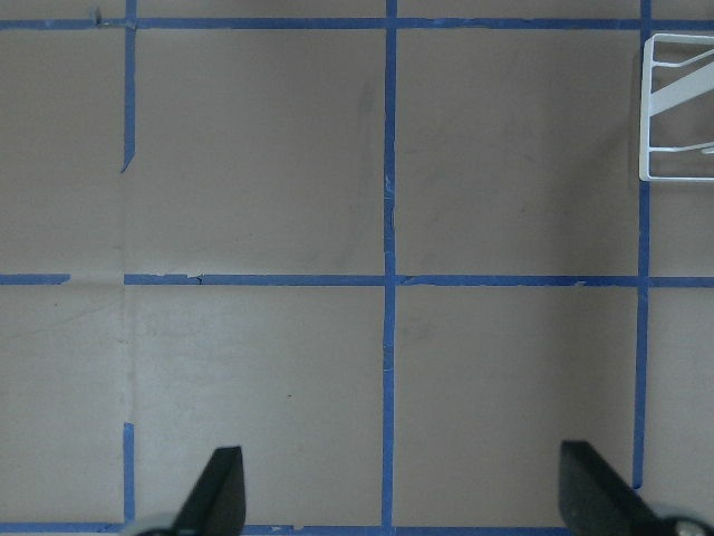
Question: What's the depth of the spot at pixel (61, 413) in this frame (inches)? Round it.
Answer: 19 inches

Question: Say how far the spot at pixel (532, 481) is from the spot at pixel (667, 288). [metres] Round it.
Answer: 0.22 metres

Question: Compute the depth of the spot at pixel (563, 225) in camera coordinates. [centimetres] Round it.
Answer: 48 centimetres

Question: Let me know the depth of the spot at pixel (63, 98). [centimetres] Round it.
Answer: 48 centimetres

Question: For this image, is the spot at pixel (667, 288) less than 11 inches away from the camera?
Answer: No

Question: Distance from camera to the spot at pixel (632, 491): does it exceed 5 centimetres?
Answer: Yes

